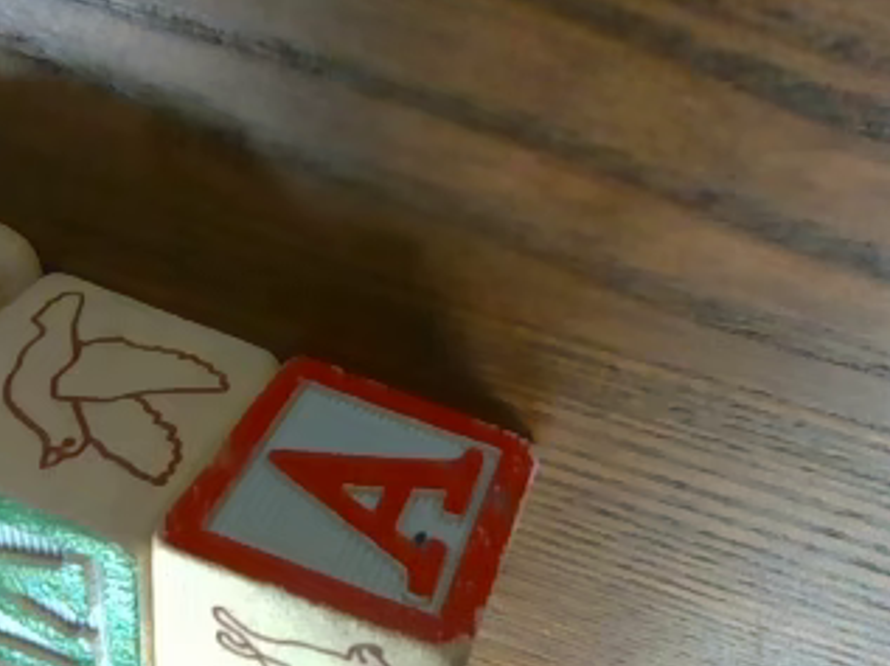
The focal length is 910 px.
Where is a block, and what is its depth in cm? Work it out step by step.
Pixel: (332, 538)
Opposite edges: (173, 511), (472, 627)
Size in pixels = √((472 - 173)² + (627 - 511)²) = 321 px
True size ≈ 2.9 cm
Distance = focal length · true size / size in pixels = 910 · 2.9 / 321 = 8.2 cm
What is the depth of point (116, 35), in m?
0.084
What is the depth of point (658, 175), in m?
0.078
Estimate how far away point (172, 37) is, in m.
0.082
